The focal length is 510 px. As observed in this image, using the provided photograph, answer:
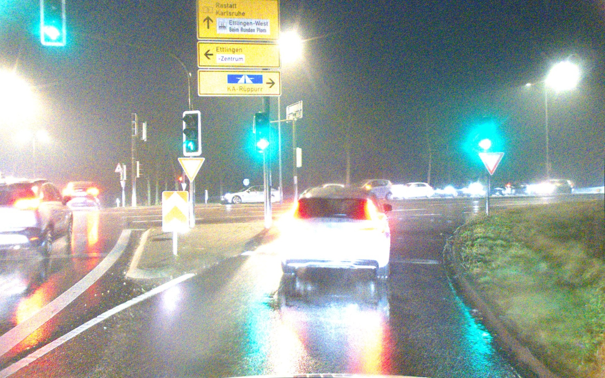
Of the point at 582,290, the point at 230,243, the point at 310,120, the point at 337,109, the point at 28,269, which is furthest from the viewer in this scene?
the point at 310,120

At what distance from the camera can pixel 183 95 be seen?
1524cm

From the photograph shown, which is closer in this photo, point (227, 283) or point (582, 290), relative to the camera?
point (582, 290)

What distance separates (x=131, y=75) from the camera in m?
9.73

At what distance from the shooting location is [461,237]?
12968 millimetres

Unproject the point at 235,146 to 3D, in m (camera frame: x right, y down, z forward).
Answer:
(-8.70, -4.52, 61.60)

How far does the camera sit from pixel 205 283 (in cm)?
786

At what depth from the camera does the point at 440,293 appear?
731cm

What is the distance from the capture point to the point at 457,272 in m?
9.04

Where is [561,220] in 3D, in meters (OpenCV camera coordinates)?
(9.13, 1.19, 18.29)

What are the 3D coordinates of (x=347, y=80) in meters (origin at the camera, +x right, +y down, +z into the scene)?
(4.14, -10.46, 52.72)

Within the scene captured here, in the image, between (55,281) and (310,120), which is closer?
(55,281)

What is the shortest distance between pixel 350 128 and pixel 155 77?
43.4 metres

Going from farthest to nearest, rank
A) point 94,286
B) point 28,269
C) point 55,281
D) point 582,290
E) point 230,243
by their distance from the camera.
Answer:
point 230,243
point 28,269
point 55,281
point 94,286
point 582,290

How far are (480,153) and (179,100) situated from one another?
10236 millimetres

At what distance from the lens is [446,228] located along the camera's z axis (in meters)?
16.5

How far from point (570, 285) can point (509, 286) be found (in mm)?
771

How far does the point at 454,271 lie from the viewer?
355 inches

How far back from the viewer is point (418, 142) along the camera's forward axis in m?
56.0

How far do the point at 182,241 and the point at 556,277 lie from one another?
27.4 feet

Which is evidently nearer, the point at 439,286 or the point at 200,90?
the point at 439,286

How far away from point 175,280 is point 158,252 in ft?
8.45

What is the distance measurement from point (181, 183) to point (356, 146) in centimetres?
1832
